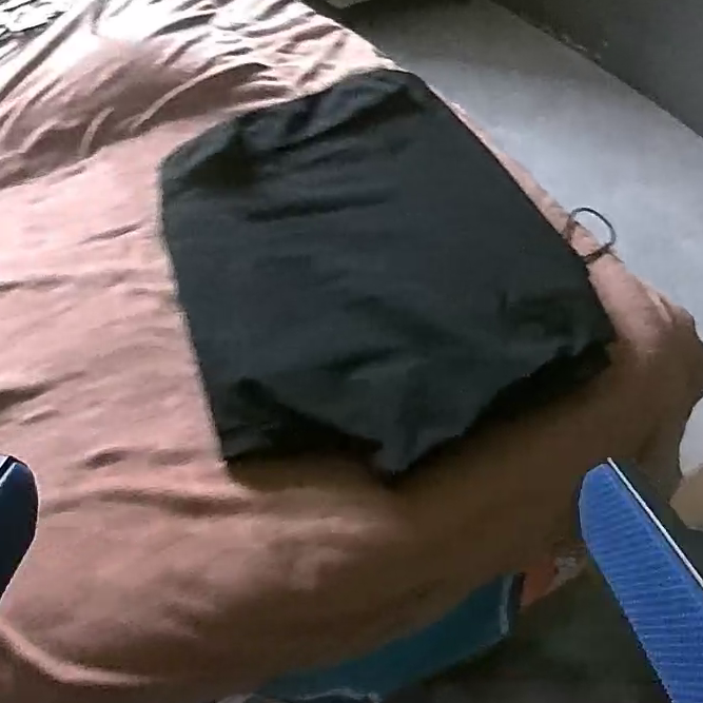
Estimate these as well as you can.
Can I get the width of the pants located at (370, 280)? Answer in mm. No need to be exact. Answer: about 246 millimeters
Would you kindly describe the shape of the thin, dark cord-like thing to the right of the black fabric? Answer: It forms a rounded loop.
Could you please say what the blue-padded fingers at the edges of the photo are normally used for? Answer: Gripping and picking up objects
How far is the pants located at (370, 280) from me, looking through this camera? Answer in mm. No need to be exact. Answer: about 415 millimeters
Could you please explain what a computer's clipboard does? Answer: It temporarily holds copied or cut content so that it can be pasted elsewhere.
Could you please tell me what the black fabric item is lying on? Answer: A wrinkled, pinkish-brown cloth
